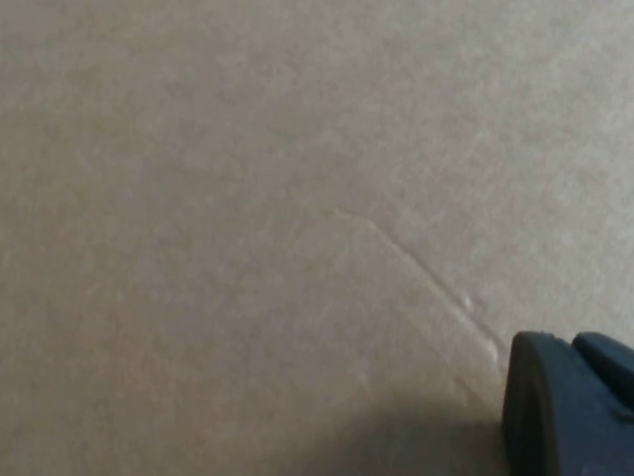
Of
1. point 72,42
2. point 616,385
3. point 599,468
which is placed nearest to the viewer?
point 599,468

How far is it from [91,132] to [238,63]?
36mm

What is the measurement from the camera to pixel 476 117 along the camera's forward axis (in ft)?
0.487

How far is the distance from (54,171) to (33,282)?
0.94 inches

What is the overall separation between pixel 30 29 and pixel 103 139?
3.5cm

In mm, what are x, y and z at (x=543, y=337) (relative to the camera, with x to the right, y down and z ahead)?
(40, 18, 117)

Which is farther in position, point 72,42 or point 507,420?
point 72,42

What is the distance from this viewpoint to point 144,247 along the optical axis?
0.124 m

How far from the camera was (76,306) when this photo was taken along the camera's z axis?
0.383ft

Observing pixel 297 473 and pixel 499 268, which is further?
pixel 499 268

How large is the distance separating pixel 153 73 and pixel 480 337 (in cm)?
8.9

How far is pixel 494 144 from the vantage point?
0.145 m

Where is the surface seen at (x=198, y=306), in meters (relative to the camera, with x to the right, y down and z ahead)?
(-0.022, 0.012, 0.119)

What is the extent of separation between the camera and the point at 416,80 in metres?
0.152

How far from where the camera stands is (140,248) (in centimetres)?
12.3

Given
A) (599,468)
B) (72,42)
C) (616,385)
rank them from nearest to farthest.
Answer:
(599,468) → (616,385) → (72,42)

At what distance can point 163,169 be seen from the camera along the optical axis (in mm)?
133

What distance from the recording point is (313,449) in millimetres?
109

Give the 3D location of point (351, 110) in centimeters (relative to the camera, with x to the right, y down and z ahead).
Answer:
(0.8, -2.8, 14.6)

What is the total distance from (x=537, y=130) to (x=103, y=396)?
0.106m

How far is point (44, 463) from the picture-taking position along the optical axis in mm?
104

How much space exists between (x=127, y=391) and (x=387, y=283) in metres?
0.051
